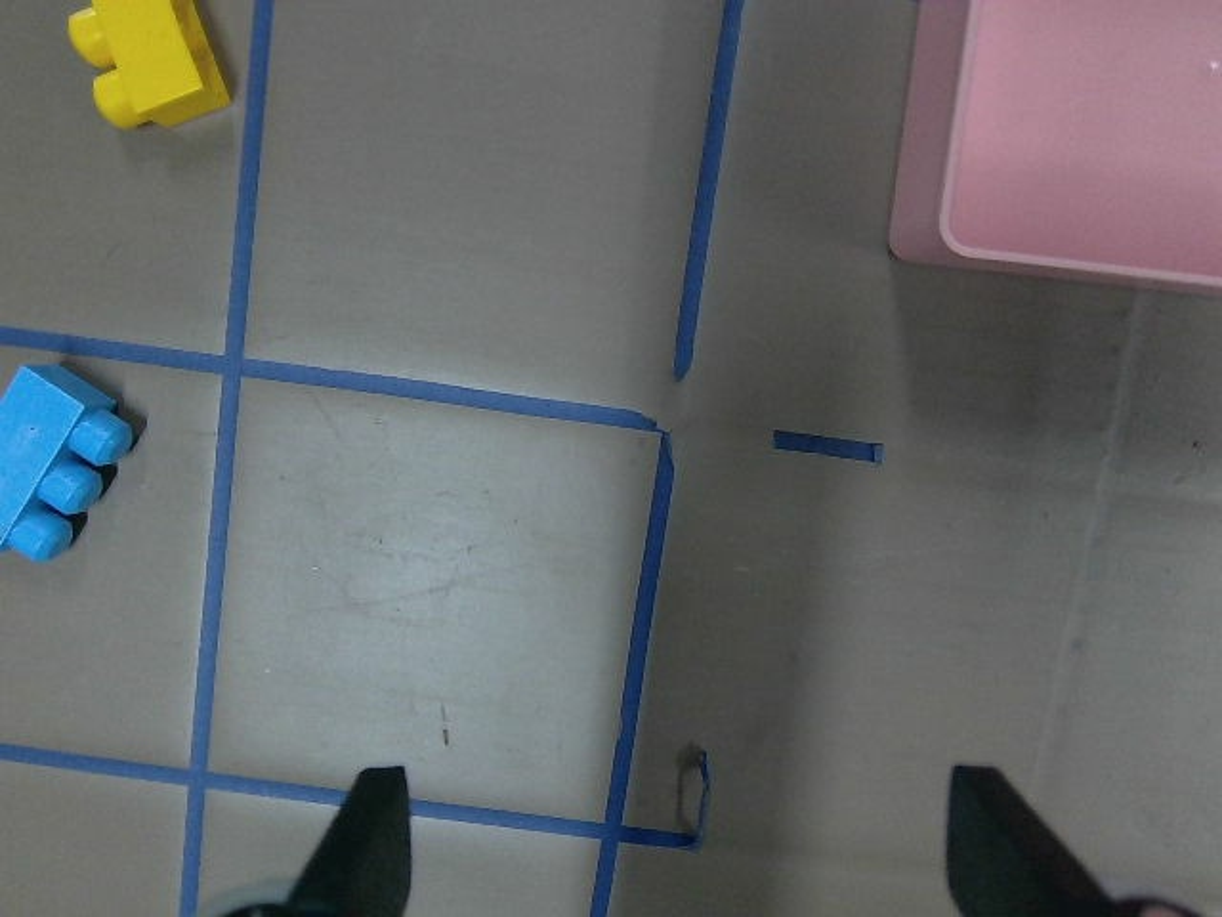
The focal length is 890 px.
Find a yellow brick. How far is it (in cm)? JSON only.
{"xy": [151, 63], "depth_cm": 43.2}
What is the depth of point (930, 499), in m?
0.49
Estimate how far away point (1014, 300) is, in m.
0.48
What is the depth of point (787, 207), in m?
0.47
